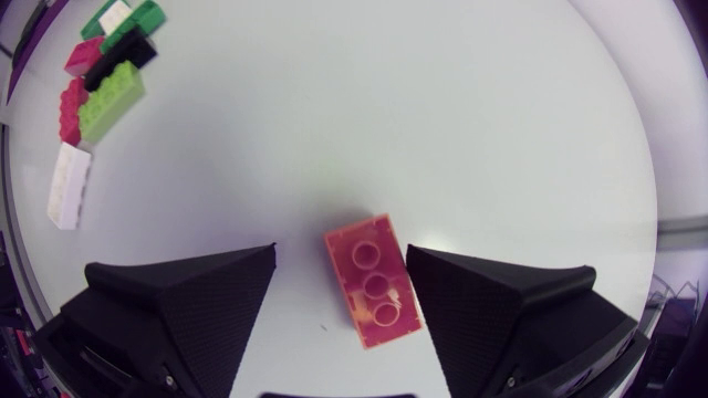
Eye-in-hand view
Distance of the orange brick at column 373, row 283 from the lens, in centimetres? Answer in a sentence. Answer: The range from the camera to the orange brick at column 373, row 283 is 11.0 cm.
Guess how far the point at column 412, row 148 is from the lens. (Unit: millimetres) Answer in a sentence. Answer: In camera coordinates, the point at column 412, row 148 has a depth of 144 mm.
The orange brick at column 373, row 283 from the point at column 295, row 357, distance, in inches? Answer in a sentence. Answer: The distance of the orange brick at column 373, row 283 from the point at column 295, row 357 is about 2.8 in.
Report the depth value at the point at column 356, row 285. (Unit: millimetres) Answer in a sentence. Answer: In this image, the depth of the point at column 356, row 285 is roughly 110 mm.
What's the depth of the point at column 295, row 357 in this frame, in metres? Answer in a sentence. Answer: The point at column 295, row 357 has a depth from the camera of 0.121 m.
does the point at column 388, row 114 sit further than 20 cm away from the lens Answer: No
